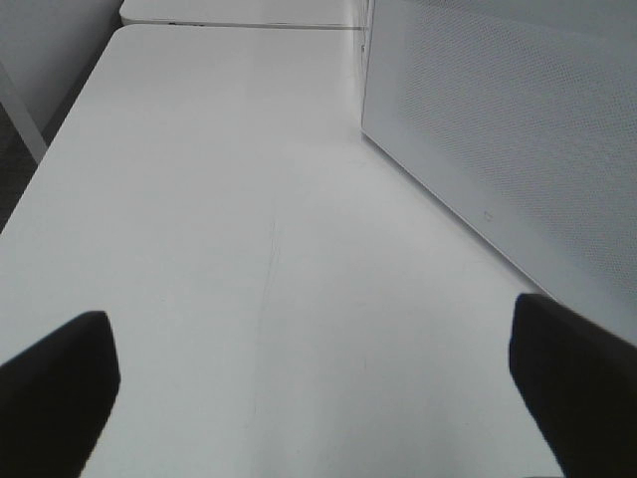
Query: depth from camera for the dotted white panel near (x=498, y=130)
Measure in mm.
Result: About 378 mm
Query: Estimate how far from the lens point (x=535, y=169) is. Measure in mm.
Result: About 362 mm
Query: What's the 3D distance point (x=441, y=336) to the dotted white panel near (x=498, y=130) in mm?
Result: About 166 mm
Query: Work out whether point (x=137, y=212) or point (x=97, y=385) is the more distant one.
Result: Point (x=137, y=212)
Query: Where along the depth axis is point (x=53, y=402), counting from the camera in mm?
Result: About 94 mm
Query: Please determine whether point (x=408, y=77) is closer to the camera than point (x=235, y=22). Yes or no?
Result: Yes
